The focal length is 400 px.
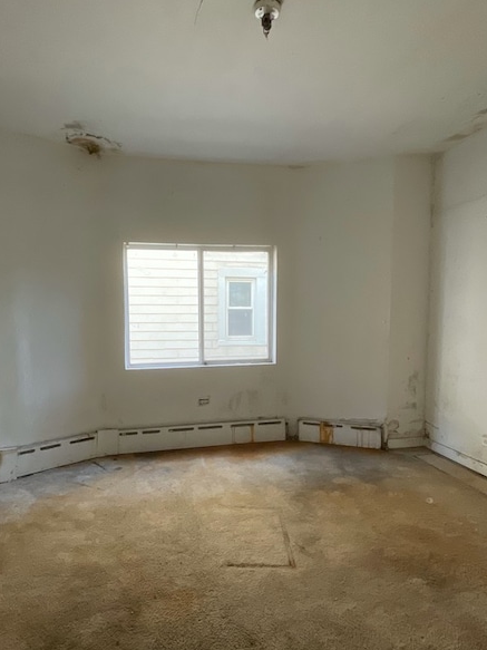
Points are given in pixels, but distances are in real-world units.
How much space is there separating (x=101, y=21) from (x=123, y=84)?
1.78 ft

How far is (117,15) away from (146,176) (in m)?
1.76

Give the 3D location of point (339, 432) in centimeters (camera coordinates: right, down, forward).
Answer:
(91, 104, 386)

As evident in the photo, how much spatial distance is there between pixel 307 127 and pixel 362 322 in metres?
1.75

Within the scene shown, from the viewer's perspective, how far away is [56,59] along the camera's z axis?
7.06 feet

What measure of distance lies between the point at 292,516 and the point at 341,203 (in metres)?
2.79

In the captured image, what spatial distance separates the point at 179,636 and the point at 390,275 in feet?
10.5

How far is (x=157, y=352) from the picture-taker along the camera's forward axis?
375 cm

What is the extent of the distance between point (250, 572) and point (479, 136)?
3.46 meters

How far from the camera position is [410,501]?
8.88 feet

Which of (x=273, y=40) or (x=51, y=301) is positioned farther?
(x=51, y=301)

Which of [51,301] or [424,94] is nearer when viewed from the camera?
[424,94]

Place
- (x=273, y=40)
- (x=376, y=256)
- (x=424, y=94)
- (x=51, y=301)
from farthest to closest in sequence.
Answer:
(x=376, y=256), (x=51, y=301), (x=424, y=94), (x=273, y=40)

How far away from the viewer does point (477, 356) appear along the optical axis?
3.23 metres

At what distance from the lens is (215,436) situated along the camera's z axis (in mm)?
3769

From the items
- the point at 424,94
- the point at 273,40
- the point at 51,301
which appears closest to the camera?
the point at 273,40

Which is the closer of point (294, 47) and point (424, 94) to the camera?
point (294, 47)

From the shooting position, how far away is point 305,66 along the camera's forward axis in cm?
229

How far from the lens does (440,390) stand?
3623 millimetres

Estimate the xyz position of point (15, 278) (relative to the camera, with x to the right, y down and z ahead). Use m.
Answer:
(-1.77, -0.35, 3.00)

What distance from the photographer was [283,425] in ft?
12.9

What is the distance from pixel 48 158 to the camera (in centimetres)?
318

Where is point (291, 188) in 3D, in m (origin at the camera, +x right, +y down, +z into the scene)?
(0.44, -1.29, 3.95)
